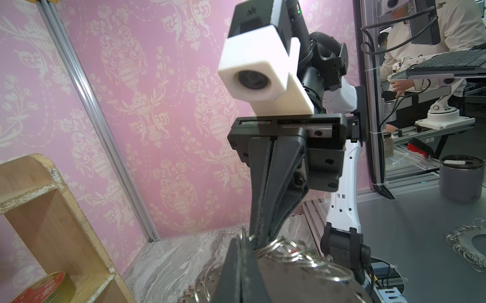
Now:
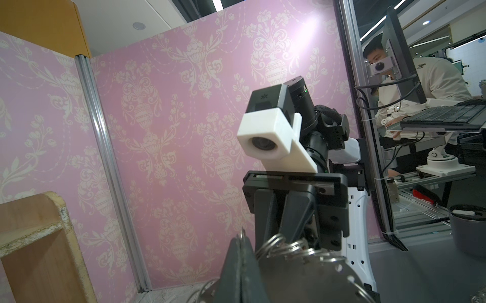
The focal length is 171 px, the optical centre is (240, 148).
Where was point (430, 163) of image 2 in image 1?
[430, 116]
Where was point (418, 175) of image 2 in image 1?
[416, 129]
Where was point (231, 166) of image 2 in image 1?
[226, 125]
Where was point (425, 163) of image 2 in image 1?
[425, 117]
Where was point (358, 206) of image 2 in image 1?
[350, 158]
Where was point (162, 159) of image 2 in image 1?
[154, 120]
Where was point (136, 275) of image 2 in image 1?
[144, 229]
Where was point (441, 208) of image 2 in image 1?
[433, 160]
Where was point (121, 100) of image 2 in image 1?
[100, 56]
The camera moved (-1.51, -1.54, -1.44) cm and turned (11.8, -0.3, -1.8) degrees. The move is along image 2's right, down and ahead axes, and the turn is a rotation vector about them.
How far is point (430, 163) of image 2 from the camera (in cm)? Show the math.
Match in image 1: (430, 116)
Lens distortion: small
Without the rotation = (430, 116) rotated by (-11.8, 0.3, 1.8) degrees = (430, 157)
Shift in y = 157 - 163 = -6 px, too small to triangulate
Estimated depth ≈ 95.6 cm
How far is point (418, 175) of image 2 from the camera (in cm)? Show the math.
Match in image 1: (416, 129)
Lens distortion: small
Without the rotation = (416, 129) rotated by (-11.8, 0.3, 1.8) degrees = (418, 170)
Shift in y = 170 - 175 = -5 px, too small to triangulate
Estimated depth ≈ 99.2 cm
